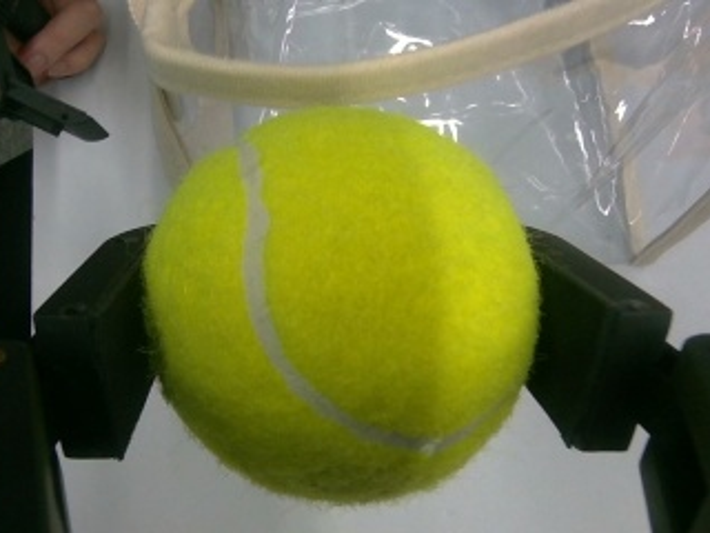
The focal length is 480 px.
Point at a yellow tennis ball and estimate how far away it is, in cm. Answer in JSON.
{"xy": [342, 272], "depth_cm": 6.8}
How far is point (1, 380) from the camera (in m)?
0.07
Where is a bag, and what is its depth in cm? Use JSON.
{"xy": [600, 94], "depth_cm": 30.2}
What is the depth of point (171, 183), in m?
0.32
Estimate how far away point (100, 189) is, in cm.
31.8
